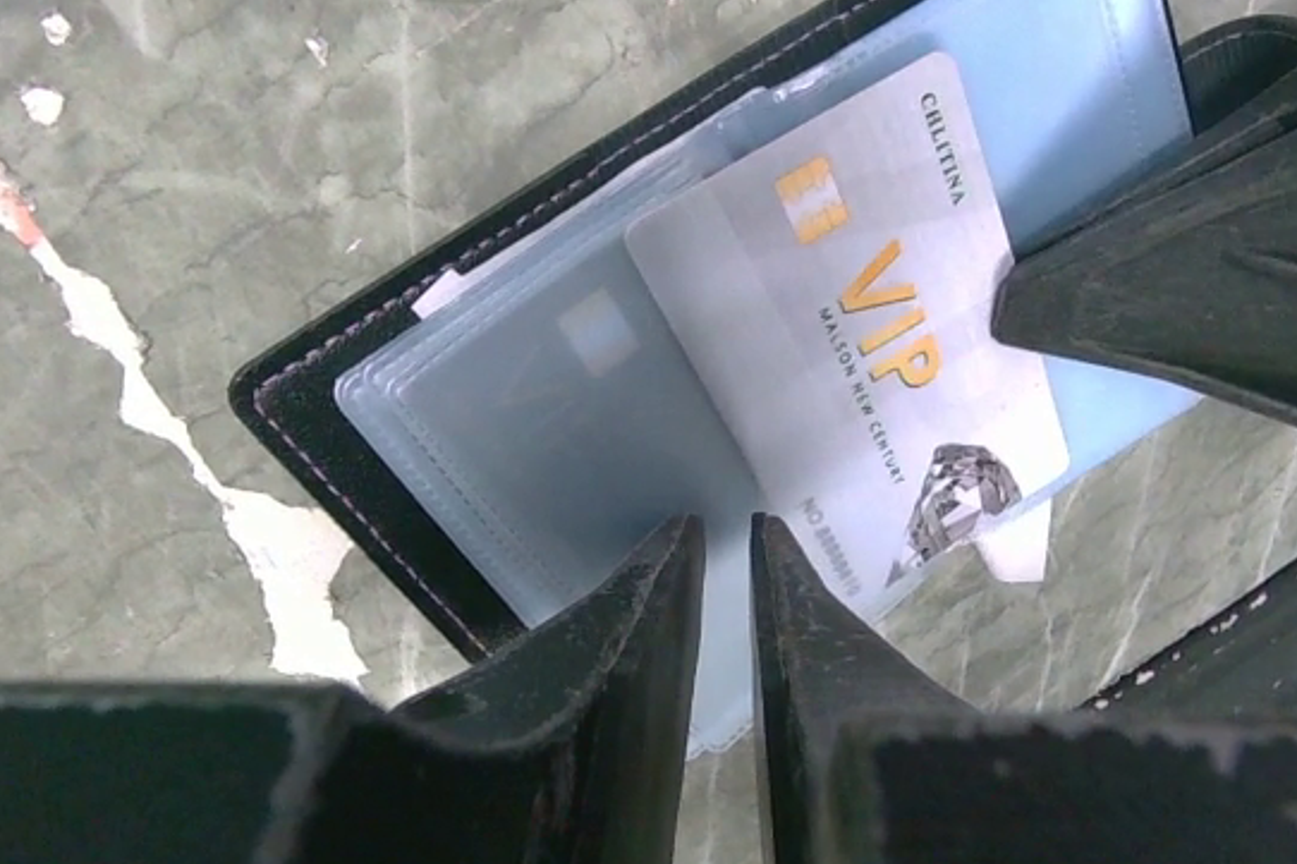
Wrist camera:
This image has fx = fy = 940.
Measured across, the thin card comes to 5.3 centimetres.
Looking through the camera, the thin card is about 14.3 centimetres away.
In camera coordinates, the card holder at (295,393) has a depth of 12.5 centimetres.
